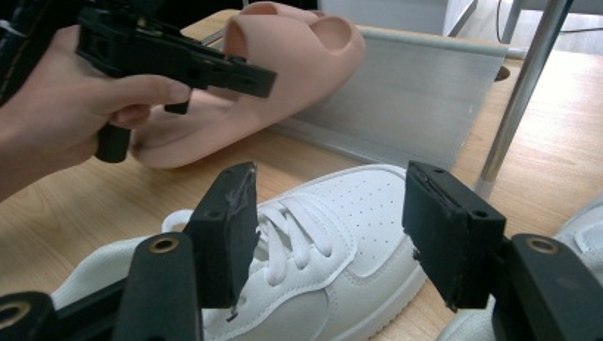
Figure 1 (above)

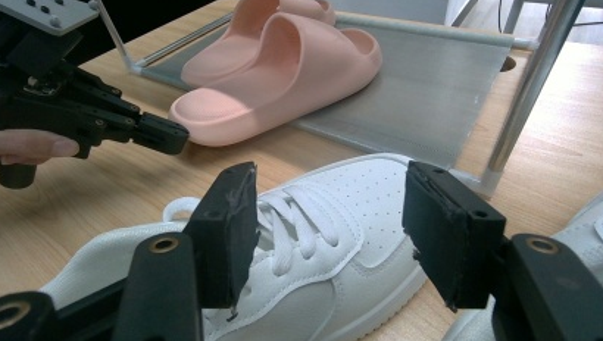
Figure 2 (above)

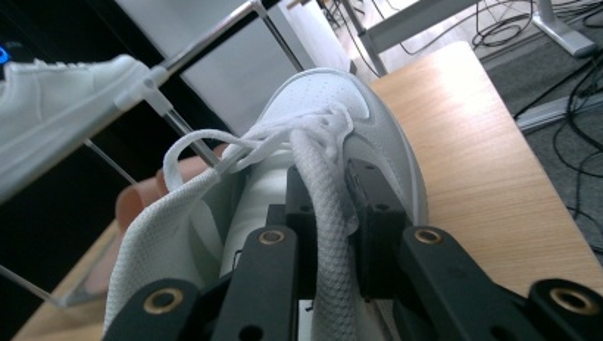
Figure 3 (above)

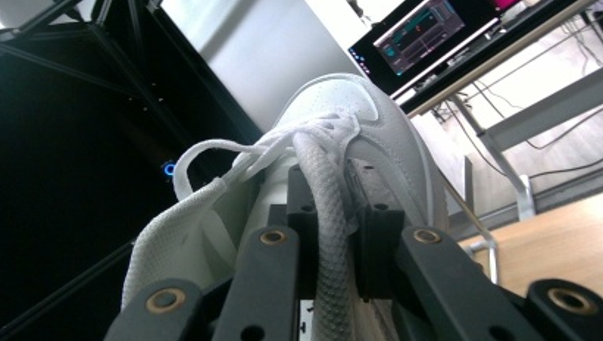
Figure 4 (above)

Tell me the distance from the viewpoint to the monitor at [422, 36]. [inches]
~60.2 inches
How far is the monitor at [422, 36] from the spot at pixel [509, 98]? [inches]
~26.1 inches
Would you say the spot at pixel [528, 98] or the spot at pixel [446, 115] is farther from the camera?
The spot at pixel [446, 115]
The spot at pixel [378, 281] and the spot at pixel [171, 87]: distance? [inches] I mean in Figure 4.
~76.8 inches
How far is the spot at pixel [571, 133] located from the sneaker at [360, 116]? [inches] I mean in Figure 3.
~48.3 inches
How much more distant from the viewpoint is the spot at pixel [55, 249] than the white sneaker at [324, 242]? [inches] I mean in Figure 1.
~4.4 inches
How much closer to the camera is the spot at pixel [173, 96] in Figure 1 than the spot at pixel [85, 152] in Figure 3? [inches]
47.9 inches
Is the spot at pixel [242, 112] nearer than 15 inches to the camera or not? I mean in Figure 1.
Yes
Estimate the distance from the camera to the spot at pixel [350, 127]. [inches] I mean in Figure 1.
~13.2 inches
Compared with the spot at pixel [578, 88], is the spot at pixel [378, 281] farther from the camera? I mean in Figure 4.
No
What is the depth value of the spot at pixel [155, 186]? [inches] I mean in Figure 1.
~12.3 inches
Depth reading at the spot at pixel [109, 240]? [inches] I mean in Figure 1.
~10.7 inches
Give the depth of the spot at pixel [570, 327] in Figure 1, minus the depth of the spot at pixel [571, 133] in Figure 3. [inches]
-38.8 inches
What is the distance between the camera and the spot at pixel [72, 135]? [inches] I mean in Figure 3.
~10.2 inches
